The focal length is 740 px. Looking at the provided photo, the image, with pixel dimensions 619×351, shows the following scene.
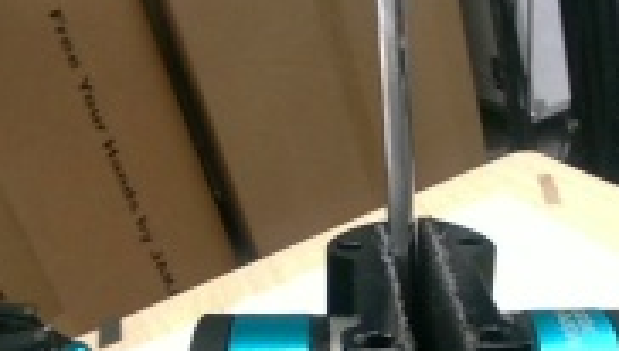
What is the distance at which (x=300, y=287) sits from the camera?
59.2 centimetres

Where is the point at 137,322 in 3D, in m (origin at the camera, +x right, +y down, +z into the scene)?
(-0.152, 0.130, 0.650)

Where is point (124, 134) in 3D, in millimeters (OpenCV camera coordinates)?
(-411, -87, 1670)

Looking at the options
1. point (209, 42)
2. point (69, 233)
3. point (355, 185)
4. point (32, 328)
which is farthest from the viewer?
point (355, 185)

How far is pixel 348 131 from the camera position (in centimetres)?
197.6

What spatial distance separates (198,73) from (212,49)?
64 millimetres

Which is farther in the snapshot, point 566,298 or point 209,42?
point 209,42

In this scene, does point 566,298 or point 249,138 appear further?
point 249,138

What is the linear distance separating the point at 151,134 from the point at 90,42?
0.257m

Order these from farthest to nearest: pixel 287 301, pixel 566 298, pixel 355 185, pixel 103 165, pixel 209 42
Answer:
pixel 355 185, pixel 209 42, pixel 103 165, pixel 287 301, pixel 566 298

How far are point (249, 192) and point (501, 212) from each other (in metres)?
1.321

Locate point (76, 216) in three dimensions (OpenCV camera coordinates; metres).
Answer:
(-0.467, 0.084, 1.493)

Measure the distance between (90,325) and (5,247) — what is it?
1.324ft

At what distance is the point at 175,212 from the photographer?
5.916ft

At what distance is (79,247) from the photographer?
1.492m

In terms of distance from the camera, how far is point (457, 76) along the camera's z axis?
2.085 metres

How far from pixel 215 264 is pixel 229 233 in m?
0.144

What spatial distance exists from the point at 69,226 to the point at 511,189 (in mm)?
1037

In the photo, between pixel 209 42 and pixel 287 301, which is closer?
pixel 287 301

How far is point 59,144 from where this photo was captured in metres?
1.483

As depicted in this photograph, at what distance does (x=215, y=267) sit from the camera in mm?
1919

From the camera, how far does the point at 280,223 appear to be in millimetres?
1949

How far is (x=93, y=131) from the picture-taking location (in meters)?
1.578
